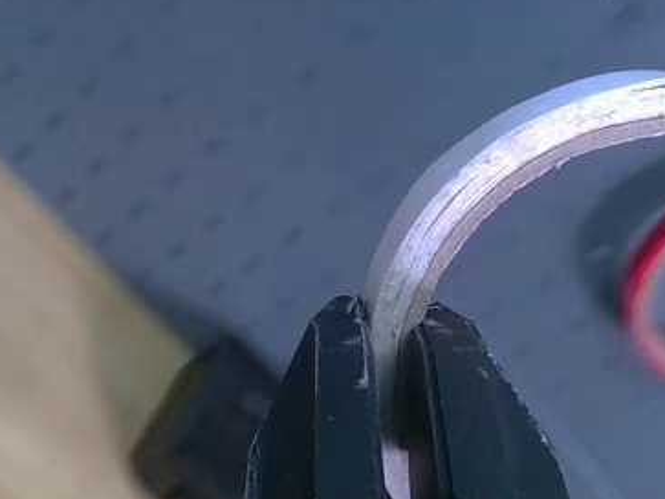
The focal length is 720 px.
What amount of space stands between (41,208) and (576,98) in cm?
27.1

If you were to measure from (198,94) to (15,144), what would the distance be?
0.090 m

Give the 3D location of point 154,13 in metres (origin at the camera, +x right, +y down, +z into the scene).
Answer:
(-0.066, -0.088, 0.272)

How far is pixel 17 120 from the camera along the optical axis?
12.07 inches

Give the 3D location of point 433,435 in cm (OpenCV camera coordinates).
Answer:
(1.2, 2.2, 8.5)

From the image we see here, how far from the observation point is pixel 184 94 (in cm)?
28.6

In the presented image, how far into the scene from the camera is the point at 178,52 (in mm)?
279

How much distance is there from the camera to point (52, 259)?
1.005ft

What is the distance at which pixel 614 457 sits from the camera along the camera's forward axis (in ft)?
1.102

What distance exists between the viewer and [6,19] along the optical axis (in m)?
0.286

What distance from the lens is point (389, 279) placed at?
0.107 meters

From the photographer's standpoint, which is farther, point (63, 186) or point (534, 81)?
point (63, 186)

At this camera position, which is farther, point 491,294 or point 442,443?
point 491,294

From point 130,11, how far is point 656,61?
0.620ft

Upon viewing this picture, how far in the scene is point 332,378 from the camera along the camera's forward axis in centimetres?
9.5

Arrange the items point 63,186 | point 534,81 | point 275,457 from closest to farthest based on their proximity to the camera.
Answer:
point 275,457 < point 534,81 < point 63,186

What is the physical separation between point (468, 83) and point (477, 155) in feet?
0.560

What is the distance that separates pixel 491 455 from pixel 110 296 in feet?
0.876

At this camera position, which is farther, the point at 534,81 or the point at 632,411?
the point at 632,411

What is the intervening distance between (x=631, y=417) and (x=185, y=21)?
0.829 ft

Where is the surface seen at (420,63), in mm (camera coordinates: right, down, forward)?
(32, -67, 262)

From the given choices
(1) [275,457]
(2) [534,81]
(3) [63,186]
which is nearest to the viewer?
(1) [275,457]

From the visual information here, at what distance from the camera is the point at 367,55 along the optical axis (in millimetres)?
265
